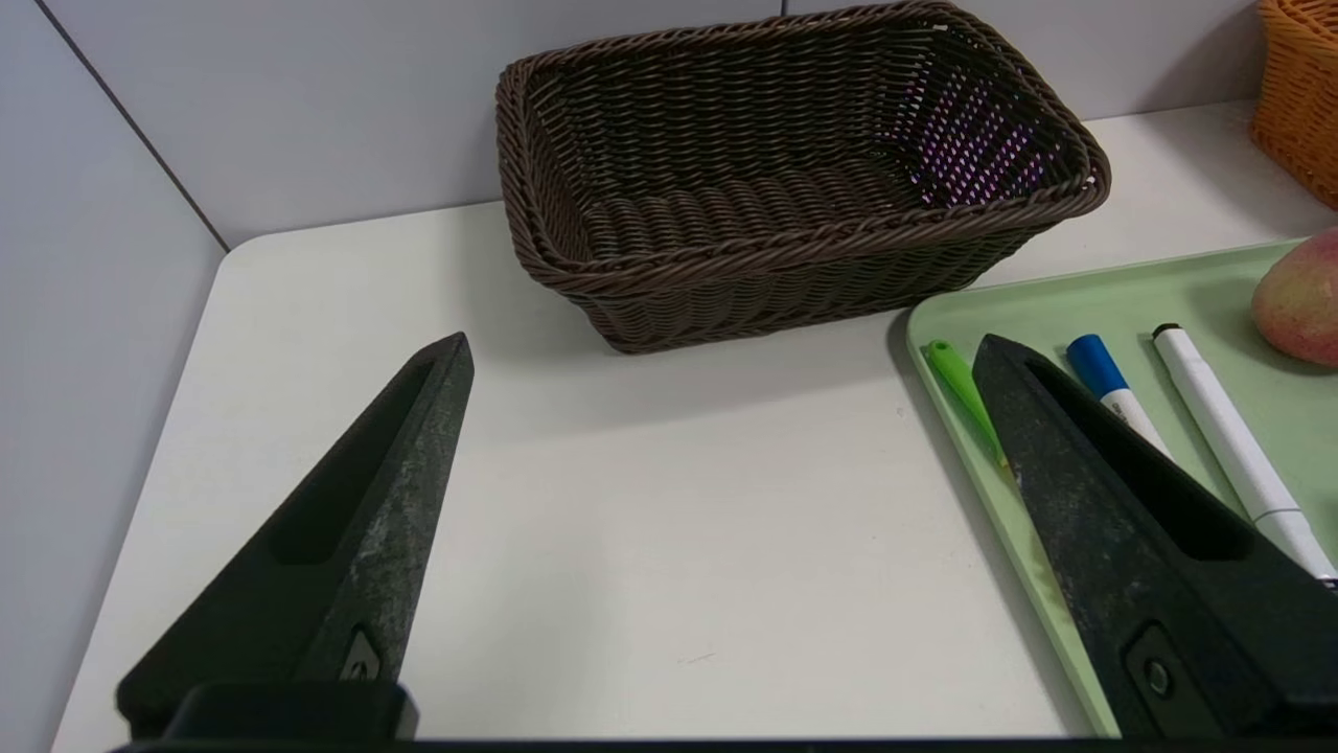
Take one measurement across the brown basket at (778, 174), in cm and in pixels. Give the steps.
Actual span ≈ 29.5 cm
Edges: (507, 213), (1081, 126)
Span in pixels = √((1081 - 507)² + (213 - 126)²) = 581 px
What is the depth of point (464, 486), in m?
0.355
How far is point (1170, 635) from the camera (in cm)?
7.3
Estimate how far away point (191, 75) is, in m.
0.400
